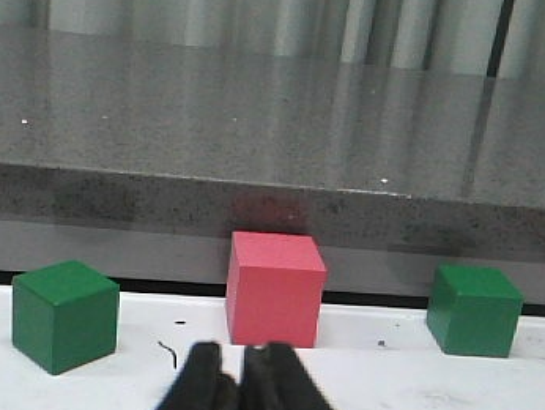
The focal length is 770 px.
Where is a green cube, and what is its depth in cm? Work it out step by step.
Location: (65, 305)
Edge pixels: (63, 371), (67, 262)
Size in the image = √((67 − 63)² + (371 − 262)²) = 109 px
Actual size ≈ 6.9 cm
Distance from the camera = focal length × actual size ÷ size in the image = 770 × 6.9 ÷ 109 = 48.7 cm
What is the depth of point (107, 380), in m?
0.471
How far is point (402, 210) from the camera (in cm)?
57.6
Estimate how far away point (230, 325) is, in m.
0.527
